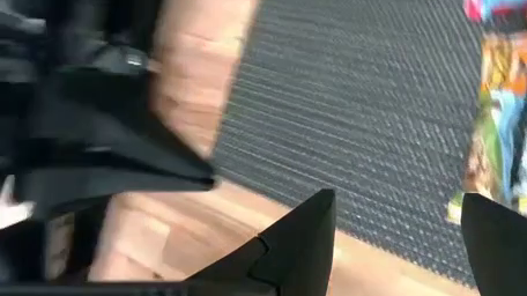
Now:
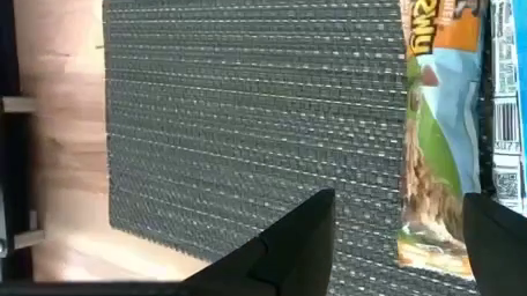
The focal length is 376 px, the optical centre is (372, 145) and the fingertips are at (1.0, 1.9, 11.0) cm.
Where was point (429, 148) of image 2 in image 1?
[489, 143]
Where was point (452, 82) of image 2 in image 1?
[507, 110]
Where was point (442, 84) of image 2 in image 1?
[503, 111]
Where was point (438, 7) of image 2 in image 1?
[508, 70]
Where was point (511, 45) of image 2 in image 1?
out of view
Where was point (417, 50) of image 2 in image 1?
[490, 87]
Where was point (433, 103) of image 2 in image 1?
[497, 119]
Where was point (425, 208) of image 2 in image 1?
[480, 179]
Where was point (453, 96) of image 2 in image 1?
[506, 118]
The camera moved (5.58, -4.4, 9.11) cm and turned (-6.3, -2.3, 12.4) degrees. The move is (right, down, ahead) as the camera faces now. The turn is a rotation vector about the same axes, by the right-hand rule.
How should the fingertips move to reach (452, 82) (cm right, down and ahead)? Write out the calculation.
Match in image 1: (507, 110)
Lens distortion: small
Corrected for the turn = (507, 110) rotated by (6.3, 2.3, -12.4) degrees = (512, 36)
Parallax in x = 512 - 452 = 60 px
Pixels from centre = 512 - 372 = 140 px
Depth = (focal length * move right - pixels from centre * move ahead) / parallax = (376 * 5.58 - 140 * 9.11) / 60 = (2098.08 - 1275.4) / 60 = 822.68 / 60 = 13.7 cm
Right of the camera = (x - centre x) * depth / focal length = (452 - 372) * 13.7 / 376 = 2.9 cm
Down from the camera = (y - centre y) * depth / focal length = (82 - 145) * 13.7 / 376 = -2.3 cm
Offset = (right, down, depth) - fingertips = (2.9, -2.3, 13.7) - (1.0, 1.9, 11.0) = (1.9, -4.2, 2.7) cm
Between the fingers? no
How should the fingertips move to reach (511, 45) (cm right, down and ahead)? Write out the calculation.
Match in image 1: out of view, so can't triangulate
Depth by eye ≈ 13.0 cm
Right of the camera = (x - centre x) * depth / focal length = (511 - 372) * 13.0 / 376 = 4.8 cm
Down from the camera = (y - centre y) * depth / focal length = (45 - 145) * 13.0 / 376 = -3.5 cm
Offset = (right, down, depth) - fingertips = (4.8, -3.5, 13.0) - (1.0, 1.9, 11.0) = (3.8, -5.4, 2.0) cm
Between the fingers? no
